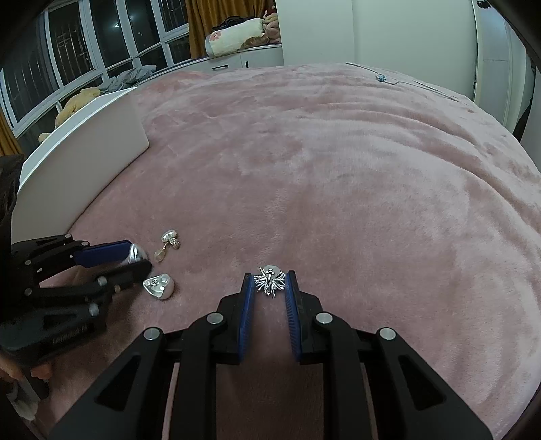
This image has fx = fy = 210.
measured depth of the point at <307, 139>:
20.9 cm
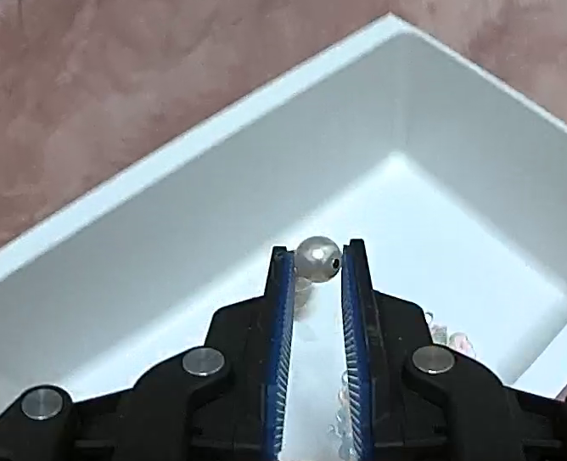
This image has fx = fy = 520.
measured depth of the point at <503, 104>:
22.7 cm
